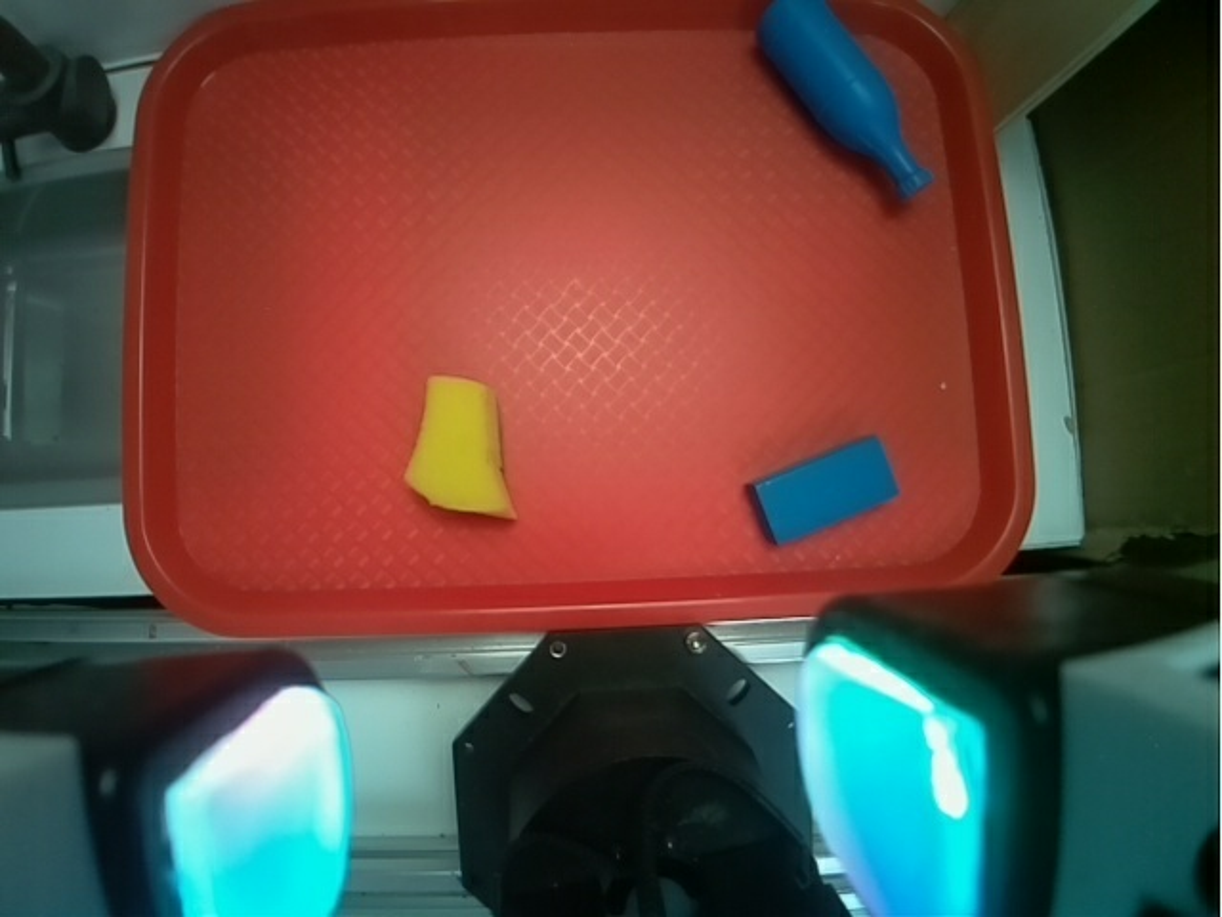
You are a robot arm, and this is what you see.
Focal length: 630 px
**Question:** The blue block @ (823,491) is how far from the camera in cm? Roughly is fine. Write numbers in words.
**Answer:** thirty centimetres

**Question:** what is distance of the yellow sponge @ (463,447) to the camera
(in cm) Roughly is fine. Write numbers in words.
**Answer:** thirty centimetres

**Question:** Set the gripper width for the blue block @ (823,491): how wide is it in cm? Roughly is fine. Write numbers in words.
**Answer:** three centimetres

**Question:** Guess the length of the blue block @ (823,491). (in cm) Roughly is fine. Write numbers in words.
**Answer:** seven centimetres

